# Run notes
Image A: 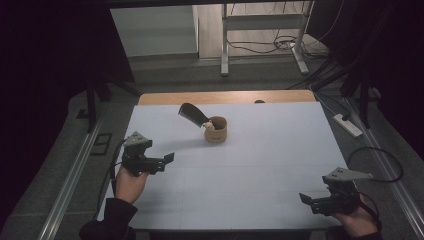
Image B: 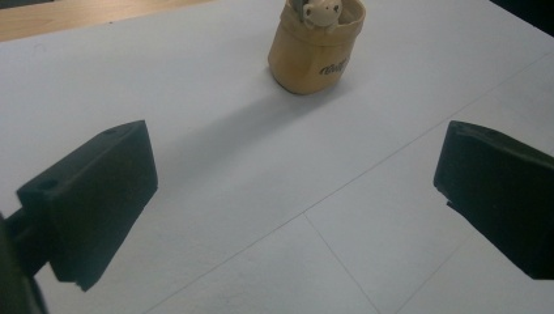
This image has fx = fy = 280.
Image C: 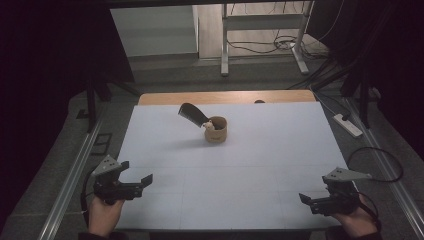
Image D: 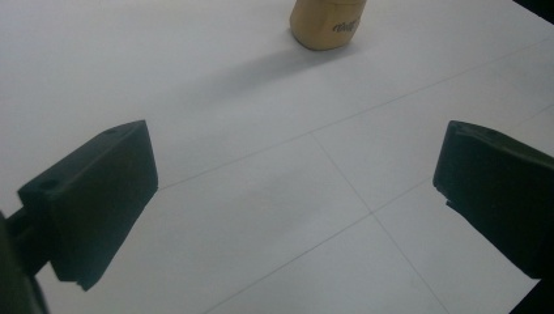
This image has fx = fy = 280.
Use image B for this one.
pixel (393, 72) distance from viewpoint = 34.7 cm.
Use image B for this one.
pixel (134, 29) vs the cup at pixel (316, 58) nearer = The cup at pixel (316, 58).
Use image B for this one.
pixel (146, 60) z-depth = 29.4 cm.
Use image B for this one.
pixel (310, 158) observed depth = 25.6 cm.
